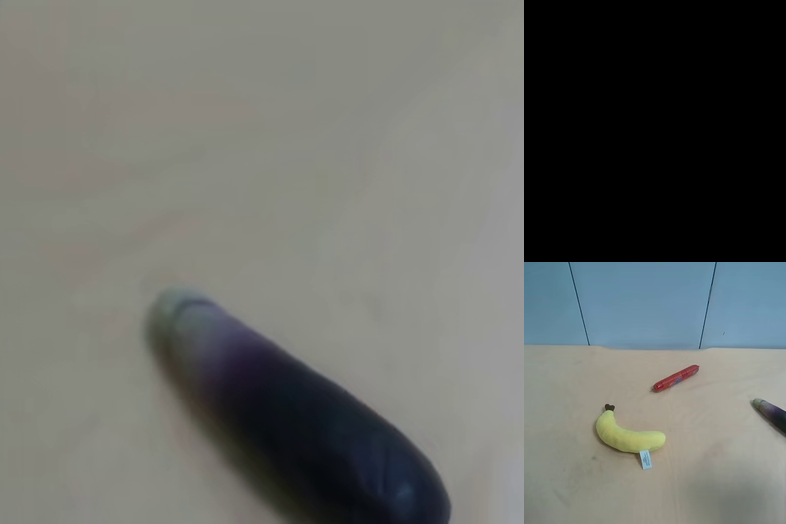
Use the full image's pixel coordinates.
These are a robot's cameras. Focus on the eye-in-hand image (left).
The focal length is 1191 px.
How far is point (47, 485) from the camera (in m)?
0.447
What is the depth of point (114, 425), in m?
0.461
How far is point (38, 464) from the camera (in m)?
0.454
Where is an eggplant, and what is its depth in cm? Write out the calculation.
Location: (305, 423)
Edge pixels: (255, 475), (329, 379)
Span in the image = √((329 − 255)² + (475 − 379)²) = 121 px
Real span ≈ 4.5 cm
Depth = focal length × real span / span in the image = 1191 × 4.5 / 121 = 44.3 cm
